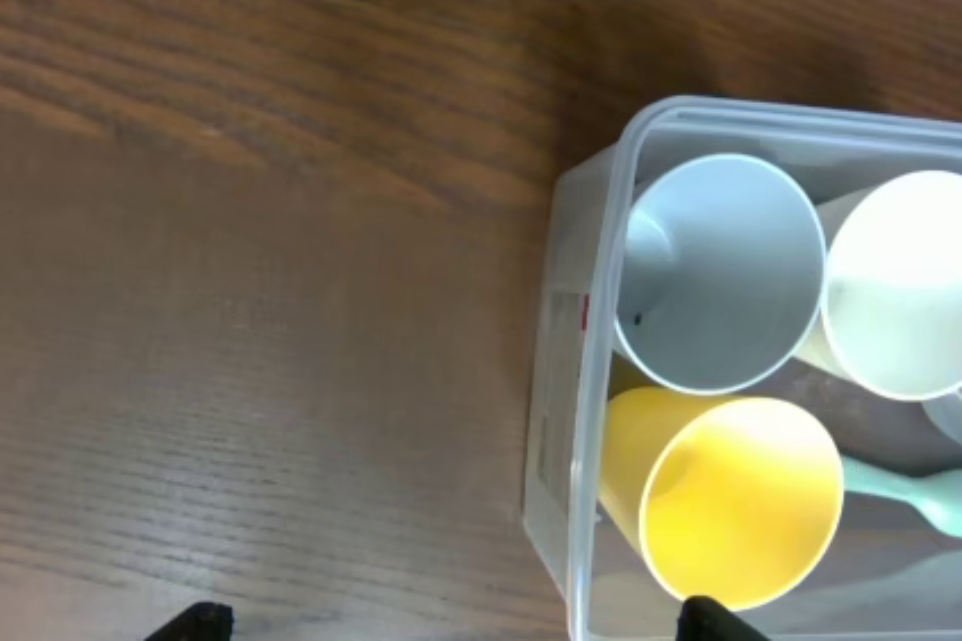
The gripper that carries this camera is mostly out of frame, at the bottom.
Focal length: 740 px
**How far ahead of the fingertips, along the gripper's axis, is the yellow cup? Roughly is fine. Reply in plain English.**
Counting only the direction the gripper points, the yellow cup is ahead of the jaw tips by 7 in.

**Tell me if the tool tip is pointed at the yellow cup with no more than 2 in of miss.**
No.

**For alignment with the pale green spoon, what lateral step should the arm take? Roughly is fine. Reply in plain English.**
The lateral shift required before the jaws line up with the pale green spoon is 10 in to the right.

